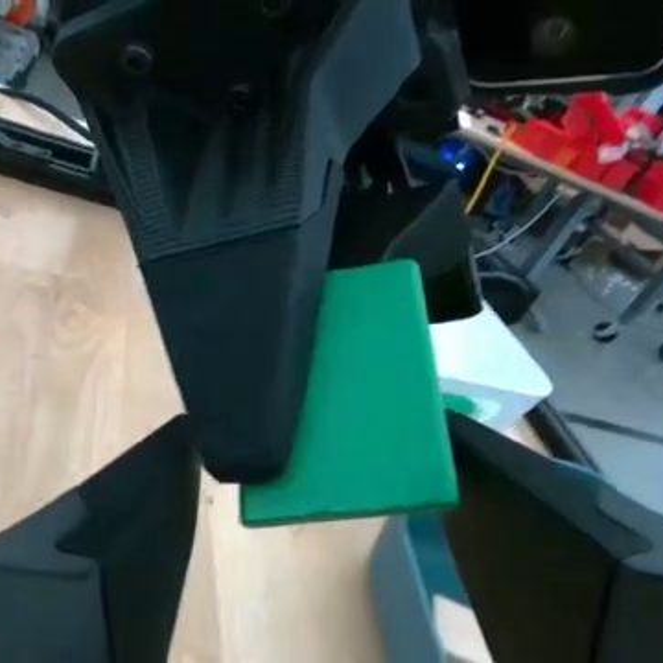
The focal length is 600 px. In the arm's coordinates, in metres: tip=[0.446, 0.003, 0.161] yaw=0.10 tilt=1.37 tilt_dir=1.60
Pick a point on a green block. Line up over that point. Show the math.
Green block: pixel (369, 468)
Going straight down, the gripper lands at: (307, 434)
Error right in the picture ~ 0.001 m
Error up in the picture ~ -0.022 m
Picture right, in the arm's axes = (cos(yaw), sin(yaw)) = (cos(0.10), sin(0.10)) = (0.995, 0.100)
Picture up, in the arm's axes = (-sin(yaw), cos(yaw)) = (-0.100, 0.995)
Move = error right * picture right + error up * picture up = 0.001 * (0.995, 0.100) + (-0.022) * (-0.100, 0.995) = (0.003, -0.022) m
Target = tip + move = (0.446, 0.003) + (0.003, -0.022) = (0.449, -0.019) m
Distance to move = sqrt(0.003**2 + (-0.022)**2) = 0.022 m
Lined up before the move (within 0.02 m)? 0.022 >= 0.02, so no
